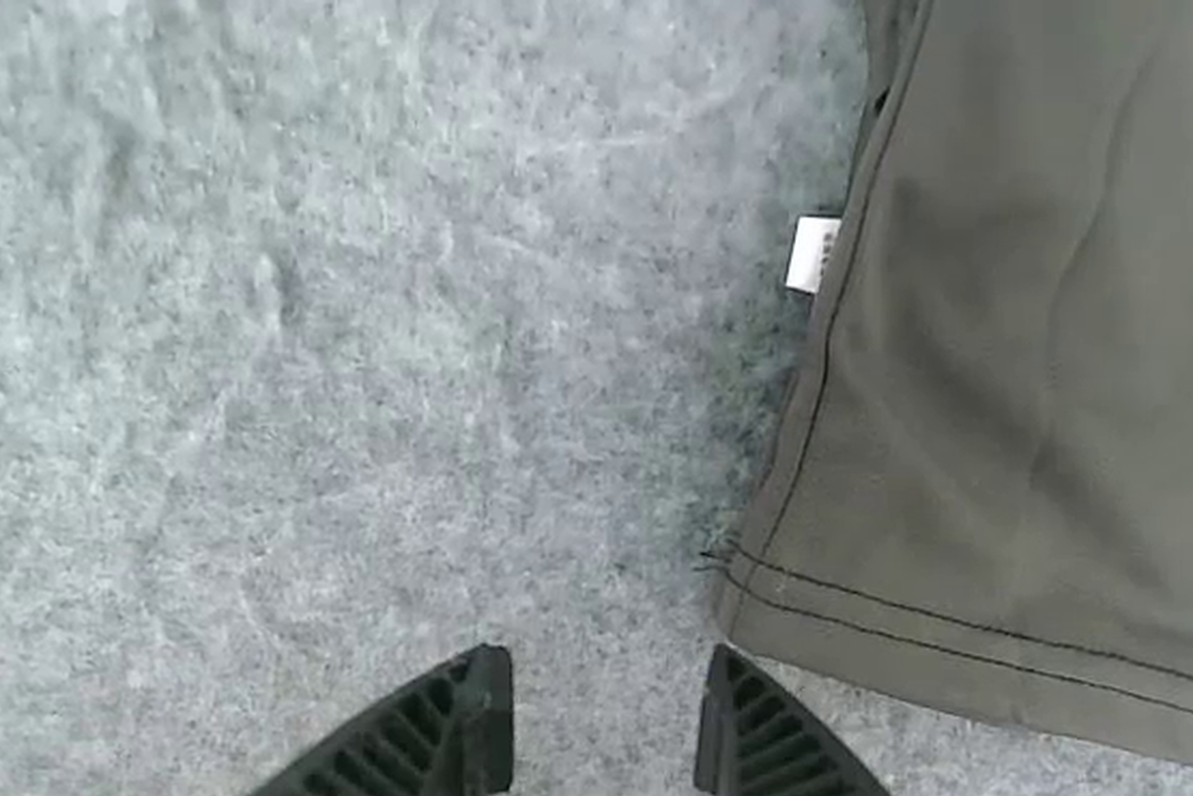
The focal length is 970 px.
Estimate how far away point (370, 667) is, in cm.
21.0
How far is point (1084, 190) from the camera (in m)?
0.188
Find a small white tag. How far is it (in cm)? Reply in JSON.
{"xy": [815, 235], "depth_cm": 19.1}
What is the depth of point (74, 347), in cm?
19.3
